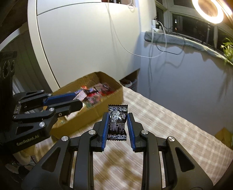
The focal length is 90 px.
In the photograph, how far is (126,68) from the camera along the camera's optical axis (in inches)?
25.00

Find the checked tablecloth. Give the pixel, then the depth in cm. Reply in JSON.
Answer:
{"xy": [175, 131], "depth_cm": 19.4}

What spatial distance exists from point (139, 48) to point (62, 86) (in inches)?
23.60

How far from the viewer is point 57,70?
0.316 m

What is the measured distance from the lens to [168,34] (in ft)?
1.390

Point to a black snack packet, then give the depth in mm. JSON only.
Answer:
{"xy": [117, 122], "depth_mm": 117}

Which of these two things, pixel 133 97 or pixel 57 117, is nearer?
pixel 57 117

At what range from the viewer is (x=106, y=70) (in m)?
0.519

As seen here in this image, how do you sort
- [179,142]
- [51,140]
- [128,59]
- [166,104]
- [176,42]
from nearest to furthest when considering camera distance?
[179,142], [51,140], [176,42], [128,59], [166,104]

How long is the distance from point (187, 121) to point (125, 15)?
0.616 meters

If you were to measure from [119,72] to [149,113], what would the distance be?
0.408 m

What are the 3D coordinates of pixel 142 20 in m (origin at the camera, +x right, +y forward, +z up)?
(0.192, 0.492, 0.540)

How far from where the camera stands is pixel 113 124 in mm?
116

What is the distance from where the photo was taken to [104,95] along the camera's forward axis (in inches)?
11.87

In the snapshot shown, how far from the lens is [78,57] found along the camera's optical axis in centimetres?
36.4

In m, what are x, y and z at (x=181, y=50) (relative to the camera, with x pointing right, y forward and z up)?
(0.404, 0.406, 0.261)

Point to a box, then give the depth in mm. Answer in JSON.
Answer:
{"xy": [90, 115], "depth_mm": 229}

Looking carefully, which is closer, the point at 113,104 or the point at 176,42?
the point at 113,104

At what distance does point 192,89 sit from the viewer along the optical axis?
46.2cm

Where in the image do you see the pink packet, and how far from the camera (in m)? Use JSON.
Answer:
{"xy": [81, 95], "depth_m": 0.138}

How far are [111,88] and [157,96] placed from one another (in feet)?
1.913
